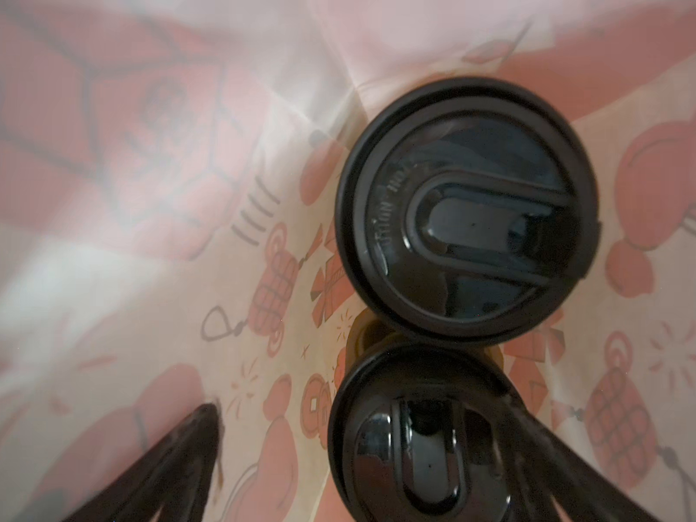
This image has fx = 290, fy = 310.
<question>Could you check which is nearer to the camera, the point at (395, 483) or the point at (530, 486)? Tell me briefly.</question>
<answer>Closer: the point at (530, 486)</answer>
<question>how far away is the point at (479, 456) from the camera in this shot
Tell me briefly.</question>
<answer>About 9.7 centimeters from the camera.</answer>
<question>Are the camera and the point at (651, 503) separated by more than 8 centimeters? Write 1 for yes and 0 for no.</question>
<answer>1</answer>
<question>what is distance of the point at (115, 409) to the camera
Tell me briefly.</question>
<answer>About 7.4 centimeters from the camera.</answer>
